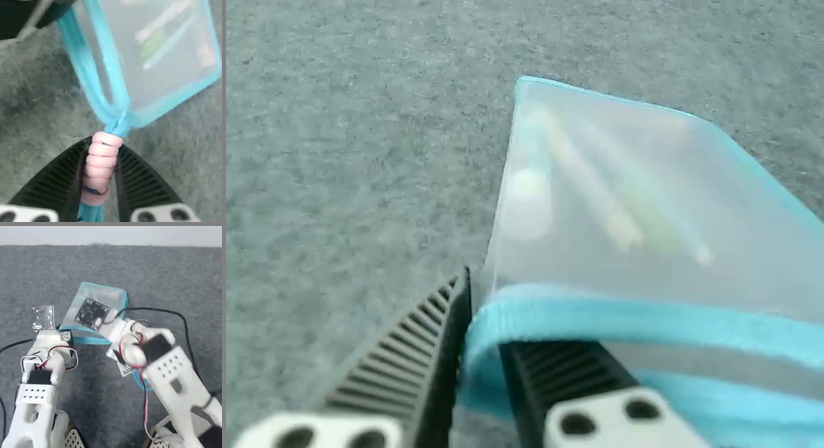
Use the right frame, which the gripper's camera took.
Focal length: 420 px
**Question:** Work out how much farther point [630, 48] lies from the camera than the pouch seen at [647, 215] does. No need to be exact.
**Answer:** Approximately 8 centimeters

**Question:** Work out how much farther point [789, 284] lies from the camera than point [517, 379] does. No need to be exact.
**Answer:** Approximately 10 centimeters

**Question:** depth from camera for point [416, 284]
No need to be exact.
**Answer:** Approximately 20 centimeters

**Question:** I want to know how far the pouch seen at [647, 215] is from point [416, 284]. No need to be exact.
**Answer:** Approximately 12 centimeters

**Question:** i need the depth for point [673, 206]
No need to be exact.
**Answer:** Approximately 21 centimeters

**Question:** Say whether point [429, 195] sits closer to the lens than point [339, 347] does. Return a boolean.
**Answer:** False

